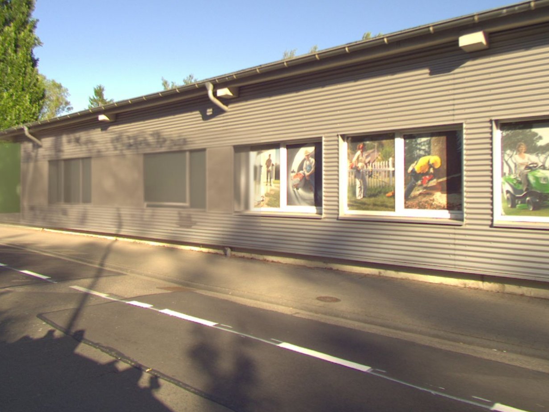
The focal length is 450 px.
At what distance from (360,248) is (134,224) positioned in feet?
22.4

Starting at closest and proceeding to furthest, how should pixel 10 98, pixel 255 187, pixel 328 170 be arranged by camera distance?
pixel 328 170 < pixel 255 187 < pixel 10 98

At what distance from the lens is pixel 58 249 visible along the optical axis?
12.5 m

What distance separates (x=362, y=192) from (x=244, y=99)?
3317 millimetres

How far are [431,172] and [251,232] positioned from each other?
3.86 m

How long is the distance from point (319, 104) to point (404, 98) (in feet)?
5.28

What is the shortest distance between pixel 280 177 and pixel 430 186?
3.00 metres

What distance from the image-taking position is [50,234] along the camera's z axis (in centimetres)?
1574

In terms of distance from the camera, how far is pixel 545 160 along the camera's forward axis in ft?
20.3

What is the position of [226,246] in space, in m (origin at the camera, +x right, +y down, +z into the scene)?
(-1.05, 0.86, 9.81)

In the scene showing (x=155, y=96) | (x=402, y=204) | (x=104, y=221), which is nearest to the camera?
(x=402, y=204)

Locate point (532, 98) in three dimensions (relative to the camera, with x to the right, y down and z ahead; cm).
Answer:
(348, -141, 609)

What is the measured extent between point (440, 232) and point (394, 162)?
135 centimetres

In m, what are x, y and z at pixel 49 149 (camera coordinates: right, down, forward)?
(-7.92, -1.94, 15.35)

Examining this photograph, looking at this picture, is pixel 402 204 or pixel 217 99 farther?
pixel 217 99

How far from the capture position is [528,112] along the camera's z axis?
20.0 ft

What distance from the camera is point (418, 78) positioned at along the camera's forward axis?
23.6 ft

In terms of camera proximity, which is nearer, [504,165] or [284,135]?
[504,165]

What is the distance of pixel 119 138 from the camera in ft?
41.2

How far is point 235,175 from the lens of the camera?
9651 millimetres

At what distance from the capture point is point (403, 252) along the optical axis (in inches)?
288

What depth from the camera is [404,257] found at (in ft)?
23.7

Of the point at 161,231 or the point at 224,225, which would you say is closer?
the point at 224,225
